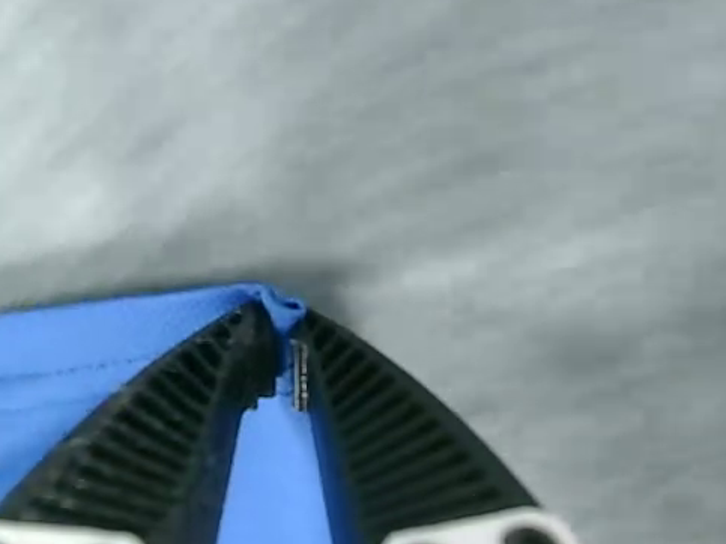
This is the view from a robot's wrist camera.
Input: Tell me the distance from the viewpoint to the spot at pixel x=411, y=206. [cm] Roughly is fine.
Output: about 13 centimeters
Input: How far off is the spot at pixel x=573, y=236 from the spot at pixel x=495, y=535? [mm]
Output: about 64 millimeters
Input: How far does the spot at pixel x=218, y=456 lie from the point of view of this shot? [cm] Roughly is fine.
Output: about 10 centimeters
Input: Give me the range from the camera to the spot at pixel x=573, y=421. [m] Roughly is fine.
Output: about 0.14 meters
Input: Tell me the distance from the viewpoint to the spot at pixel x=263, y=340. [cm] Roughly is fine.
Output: about 12 centimeters
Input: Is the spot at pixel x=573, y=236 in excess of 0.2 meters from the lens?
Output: no
